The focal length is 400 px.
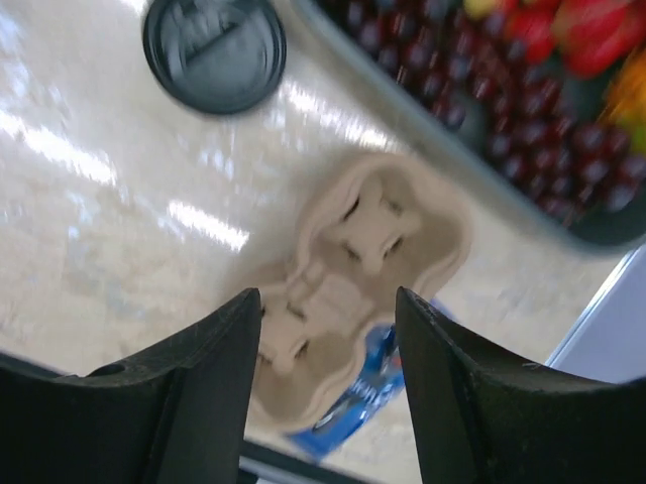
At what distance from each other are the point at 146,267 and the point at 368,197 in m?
0.189

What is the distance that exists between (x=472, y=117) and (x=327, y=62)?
119 millimetres

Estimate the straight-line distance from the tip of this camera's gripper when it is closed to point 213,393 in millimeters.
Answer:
68

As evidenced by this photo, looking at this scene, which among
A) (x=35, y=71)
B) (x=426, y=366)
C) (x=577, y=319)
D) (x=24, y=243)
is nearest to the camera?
(x=426, y=366)

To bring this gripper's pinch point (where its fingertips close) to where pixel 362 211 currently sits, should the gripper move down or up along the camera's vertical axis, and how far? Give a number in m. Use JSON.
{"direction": "up", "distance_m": 0.045}

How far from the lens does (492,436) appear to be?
6.1cm

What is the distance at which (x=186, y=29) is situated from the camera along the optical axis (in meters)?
0.264

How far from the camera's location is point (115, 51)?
0.902 feet

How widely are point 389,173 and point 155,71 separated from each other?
0.555ft

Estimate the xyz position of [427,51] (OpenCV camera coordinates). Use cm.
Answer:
(6.2, -12.6, 25.3)

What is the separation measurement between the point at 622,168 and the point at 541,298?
15.2 cm

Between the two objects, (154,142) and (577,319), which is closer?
(154,142)

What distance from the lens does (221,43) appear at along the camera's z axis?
0.892 ft

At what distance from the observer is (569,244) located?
0.300 m

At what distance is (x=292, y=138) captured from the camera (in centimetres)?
30.8

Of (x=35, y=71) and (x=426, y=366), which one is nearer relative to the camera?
(x=426, y=366)

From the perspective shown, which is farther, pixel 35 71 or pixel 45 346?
pixel 45 346

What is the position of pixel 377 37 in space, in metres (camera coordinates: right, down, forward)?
(0.028, -0.129, 0.243)

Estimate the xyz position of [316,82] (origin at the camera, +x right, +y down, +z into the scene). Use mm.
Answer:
(-11, -125, 298)

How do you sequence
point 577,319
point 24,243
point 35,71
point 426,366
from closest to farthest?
point 426,366, point 35,71, point 24,243, point 577,319

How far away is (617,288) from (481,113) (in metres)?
0.240

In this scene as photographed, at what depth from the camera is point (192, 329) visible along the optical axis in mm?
100

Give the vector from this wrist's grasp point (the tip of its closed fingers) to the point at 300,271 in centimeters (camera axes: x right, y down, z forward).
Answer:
(-1.9, -0.3, 10.9)

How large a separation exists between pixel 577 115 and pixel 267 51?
23.6cm

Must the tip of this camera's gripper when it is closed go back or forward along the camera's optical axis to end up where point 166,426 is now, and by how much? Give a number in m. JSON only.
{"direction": "back", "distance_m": 0.086}

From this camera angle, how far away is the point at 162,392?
0.062 metres

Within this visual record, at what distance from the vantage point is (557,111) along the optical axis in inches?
11.00
